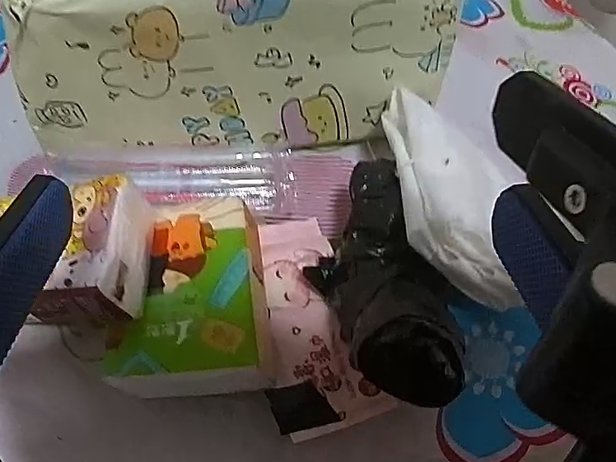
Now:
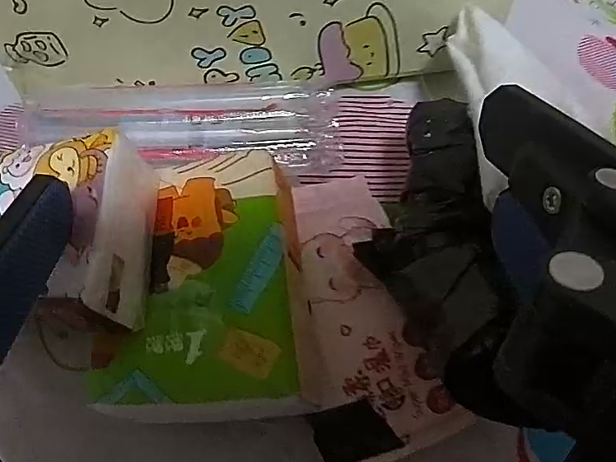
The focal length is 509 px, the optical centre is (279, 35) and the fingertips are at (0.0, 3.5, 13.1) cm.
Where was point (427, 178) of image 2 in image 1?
[362, 220]
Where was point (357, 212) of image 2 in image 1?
[308, 245]
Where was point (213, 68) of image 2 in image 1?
[199, 133]
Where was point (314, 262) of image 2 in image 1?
[273, 280]
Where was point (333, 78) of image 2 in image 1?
[293, 142]
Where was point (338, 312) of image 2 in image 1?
[290, 317]
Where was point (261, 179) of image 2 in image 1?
[234, 217]
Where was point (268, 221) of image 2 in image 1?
[239, 246]
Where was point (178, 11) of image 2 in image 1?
[173, 90]
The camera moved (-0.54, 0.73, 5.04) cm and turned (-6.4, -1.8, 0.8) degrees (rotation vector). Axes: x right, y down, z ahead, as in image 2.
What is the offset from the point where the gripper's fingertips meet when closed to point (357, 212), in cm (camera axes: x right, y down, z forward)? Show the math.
Match in image 1: (308, 245)
Lens distortion: noticeable, but triangulation still works here
Corrected for the turn = (308, 245) rotated by (6.4, 1.8, -0.8) degrees = (325, 181)
Disparity in x = 325 − 357 = -32 px
Pixels from centre = 325 − 279 = 46 px
Depth = (focal length × move right − pixels from centre × move ahead) ÷ disparity = (509 × (-0.54) − 46 × 5.04) ÷ (-32) = (-274.86 − 231.84) ÷ (-32) = -506.7 ÷ (-32) = 15.8 cm
Right of the camera ≈ 2.5 cm
Down from the camera ≈ 5.8 cm
From the fingertips = (right, down, depth) − fingertips = (2.5, 5.8, 15.8) − (0.0, 3.5, 13.1) = (2.5, 2.3, 2.7) cm
If I closed now, would that point be between the fingertips? no
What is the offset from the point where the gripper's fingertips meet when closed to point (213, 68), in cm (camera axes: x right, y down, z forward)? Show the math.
Match in image 1: (199, 133)
Lens distortion: small
Corrected for the turn = (199, 133) rotated by (6.4, 1.8, -0.8) degrees = (217, 76)
Disparity in y = 76 − 68 = 8 px, too small to triangulate
Depth ≈ 17.7 cm
Right of the camera = (x − centre x) × depth ÷ focal length = (213 − 279) × 17.7 ÷ 509 = -2.3 cm
Down from the camera = (y − centre y) × depth ÷ focal length = (68 − 35) × 17.7 ÷ 509 = 1.1 cm
From the fingertips = (right, down, depth) − fingertips = (-2.3, 1.1, 17.7) − (0.0, 3.5, 13.1) = (-2.3, -2.4, 4.6) cm
If I closed now, would that point be between the fingertips? no
